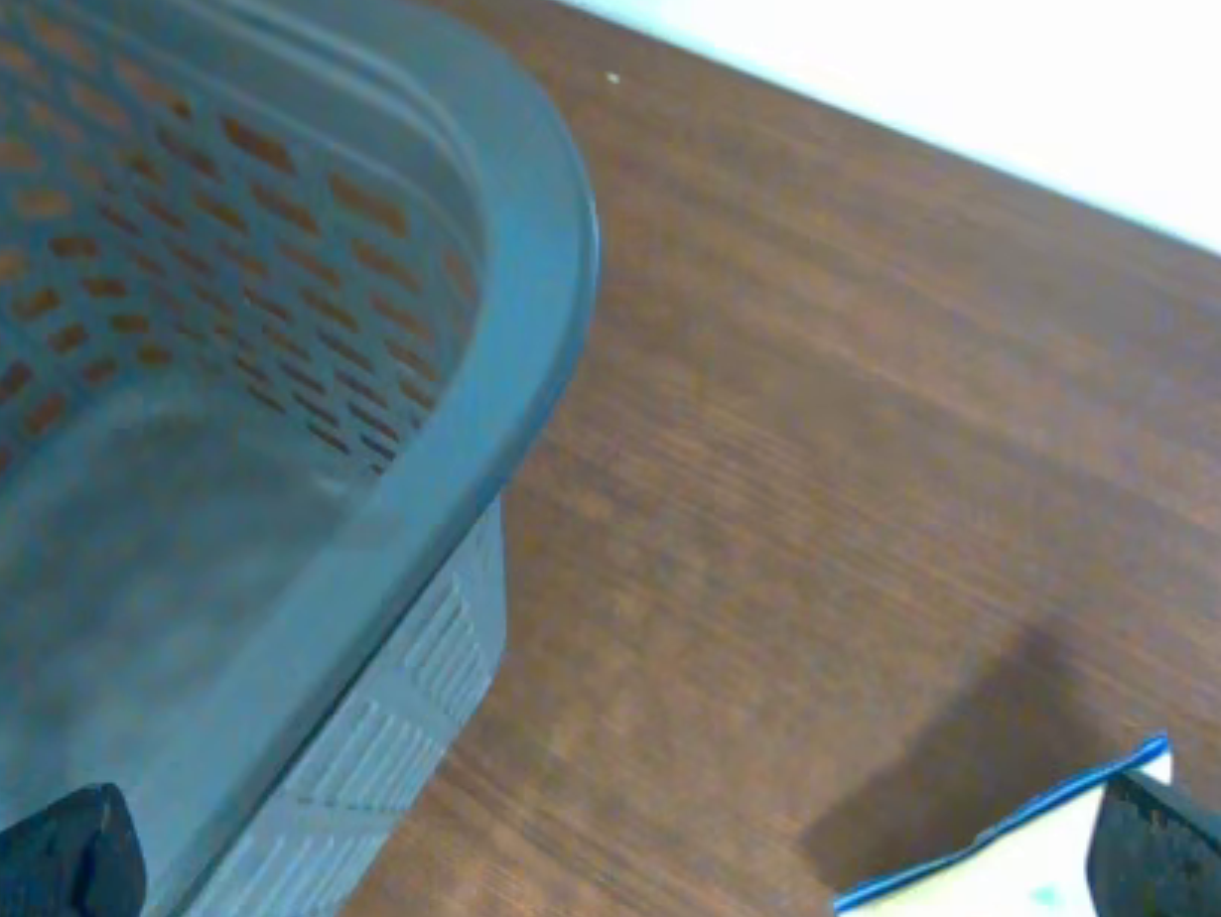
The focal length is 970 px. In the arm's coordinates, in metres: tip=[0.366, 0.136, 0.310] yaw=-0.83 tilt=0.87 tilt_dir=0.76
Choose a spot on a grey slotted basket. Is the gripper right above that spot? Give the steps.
Grey slotted basket: at (132, 254)
Going straight down, the gripper lands at: (645, 898)
Gap right in the image ~ -0.199 m
Gap up in the image ~ 0.230 m
Image right, in the arm's axes = (cos(yaw), sin(yaw)) = (cos(-0.83), sin(-0.83)) = (0.675, -0.738)
Image up, in the arm's axes = (-sin(yaw), cos(yaw)) = (0.738, 0.675)
Move = gap right * image right + gap up * image up = -0.199 * (0.675, -0.738) + 0.230 * (0.738, 0.675) = (0.035, 0.302) m
Target = tip + move = (0.366, 0.136) + (0.035, 0.302) = (0.401, 0.438) m
Length of the move = sqrt(0.035**2 + 0.302**2) = 0.304 m
Lined up (within 0.02 m)? 0.304 >= 0.02, so no
